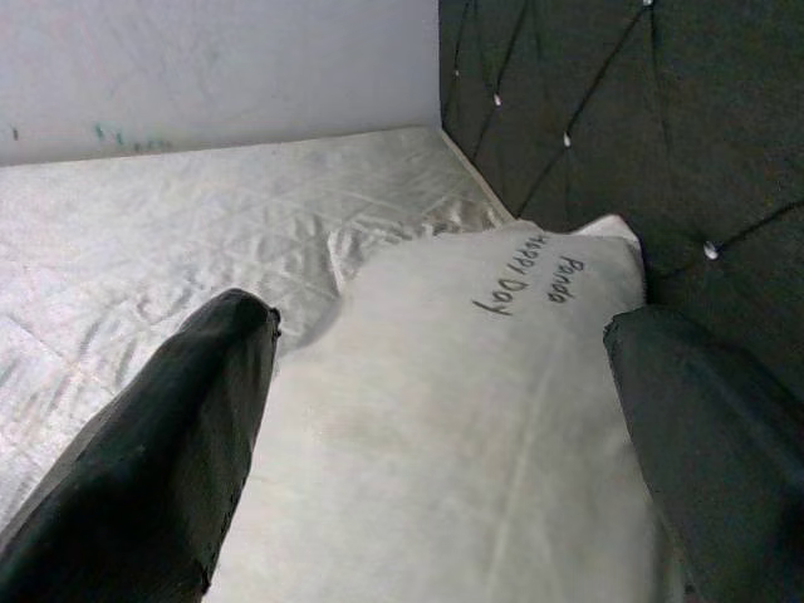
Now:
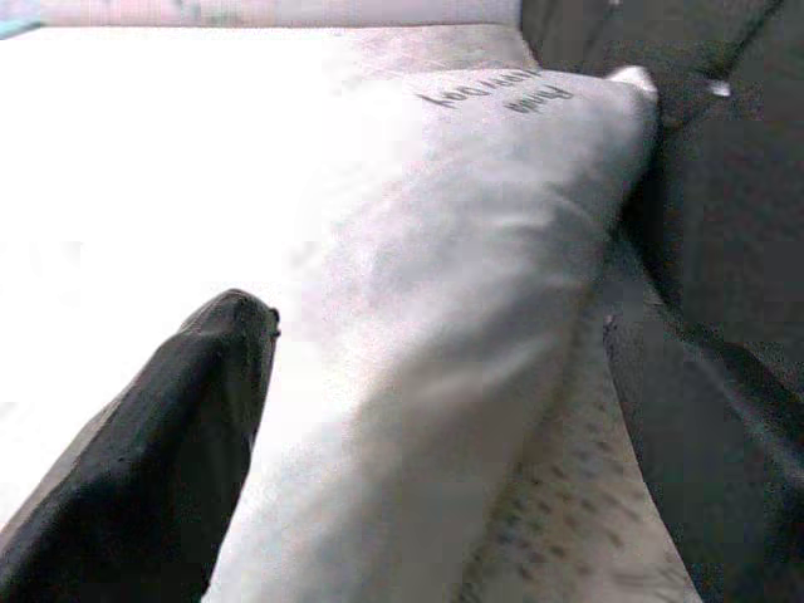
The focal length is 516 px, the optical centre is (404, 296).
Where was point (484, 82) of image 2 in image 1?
[510, 265]
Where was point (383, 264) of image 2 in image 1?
[558, 537]
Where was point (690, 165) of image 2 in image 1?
[690, 312]
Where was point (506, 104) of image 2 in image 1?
[546, 295]
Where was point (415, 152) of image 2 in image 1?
[512, 384]
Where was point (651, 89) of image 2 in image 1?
[633, 239]
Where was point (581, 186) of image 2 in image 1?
hidden
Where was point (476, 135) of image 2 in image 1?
[546, 345]
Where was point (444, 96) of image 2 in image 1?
[494, 298]
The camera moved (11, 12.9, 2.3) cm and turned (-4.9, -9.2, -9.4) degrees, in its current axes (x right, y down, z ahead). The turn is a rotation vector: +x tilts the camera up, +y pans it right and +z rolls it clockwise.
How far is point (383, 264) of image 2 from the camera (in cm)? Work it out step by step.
Match in image 1: (558, 537)
Lens distortion: small
Corrected for the turn = (558, 537) rotated by (4.9, 9.2, 9.4) degrees = (605, 526)
Shift in y = 526 − 264 = 262 px
Pixels from centre = 526 − 296 = 230 px
Depth = (focal length × move down − pixels from centre × move ahead) / shift = (516 × 12.9 − 230 × 2.3) / 262 = (6656.4 − 529) / 262 = 6127.4 / 262 = 23.4 cm
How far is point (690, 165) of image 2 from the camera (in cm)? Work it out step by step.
Match in image 1: (690, 312)
Lens distortion: small
Corrected for the turn = (690, 312) rotated by (4.9, 9.2, 9.4) degrees = (805, 326)
Shift in y = 326 − 165 = 161 px
Pixels from centre = 326 − 296 = 30 px
Depth = (focal length × move down − pixels from centre × move ahead) / shift = (516 × 12.9 − 30 × 2.3) / 161 = (6656.4 − 69) / 161 = 6587.4 / 161 = 40.9 cm
